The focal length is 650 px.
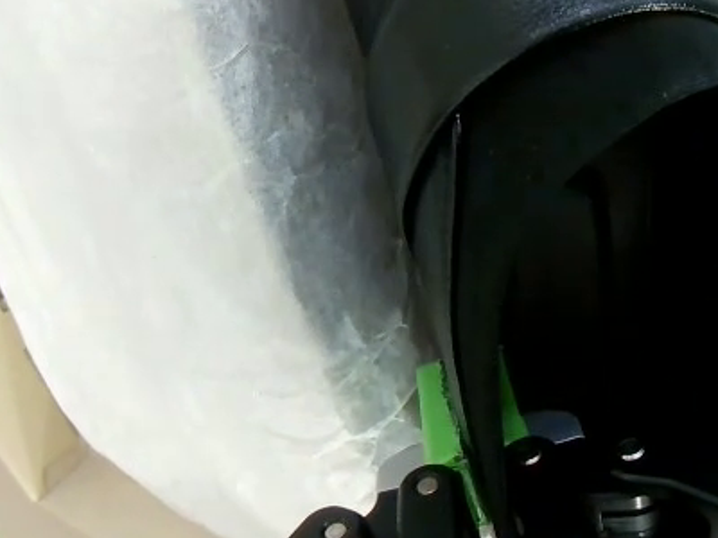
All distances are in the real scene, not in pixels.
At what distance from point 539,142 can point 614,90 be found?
0.48 inches

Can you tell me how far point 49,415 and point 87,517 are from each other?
0.061m

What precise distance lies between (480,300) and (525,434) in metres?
0.035

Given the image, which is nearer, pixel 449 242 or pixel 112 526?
pixel 449 242

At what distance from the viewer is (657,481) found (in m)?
0.091

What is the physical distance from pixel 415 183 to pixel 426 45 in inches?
0.84

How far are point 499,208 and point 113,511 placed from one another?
26.1cm

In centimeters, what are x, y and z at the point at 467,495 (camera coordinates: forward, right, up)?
(10.9, 1.9, -4.0)

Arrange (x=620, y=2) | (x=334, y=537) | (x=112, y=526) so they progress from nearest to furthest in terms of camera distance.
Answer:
(x=620, y=2) → (x=334, y=537) → (x=112, y=526)

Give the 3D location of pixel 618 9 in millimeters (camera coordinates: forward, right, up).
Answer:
(77, 34, 34)

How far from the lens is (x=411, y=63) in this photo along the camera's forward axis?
0.312 ft

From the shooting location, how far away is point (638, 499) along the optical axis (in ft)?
0.306

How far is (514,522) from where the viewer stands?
94mm

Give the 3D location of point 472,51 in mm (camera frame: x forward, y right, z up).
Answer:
(85, 16, 30)

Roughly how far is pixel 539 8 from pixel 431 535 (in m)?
0.079

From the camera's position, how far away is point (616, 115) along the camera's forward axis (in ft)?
0.254

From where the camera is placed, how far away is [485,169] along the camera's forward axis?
0.086m

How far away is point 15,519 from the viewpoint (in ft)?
1.165

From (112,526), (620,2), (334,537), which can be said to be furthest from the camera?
(112,526)

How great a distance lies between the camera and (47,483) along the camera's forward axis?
0.986ft

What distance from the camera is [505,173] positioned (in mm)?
84

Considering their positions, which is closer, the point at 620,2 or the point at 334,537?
the point at 620,2

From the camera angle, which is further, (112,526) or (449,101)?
(112,526)
